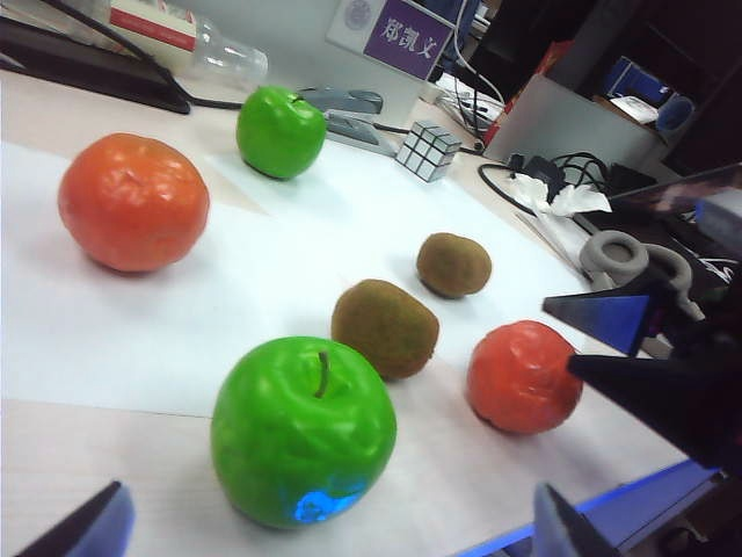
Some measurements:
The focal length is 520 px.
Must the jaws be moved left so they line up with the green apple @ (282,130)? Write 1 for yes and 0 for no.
1
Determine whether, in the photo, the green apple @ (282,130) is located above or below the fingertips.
above
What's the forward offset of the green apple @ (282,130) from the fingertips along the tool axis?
40.2 cm
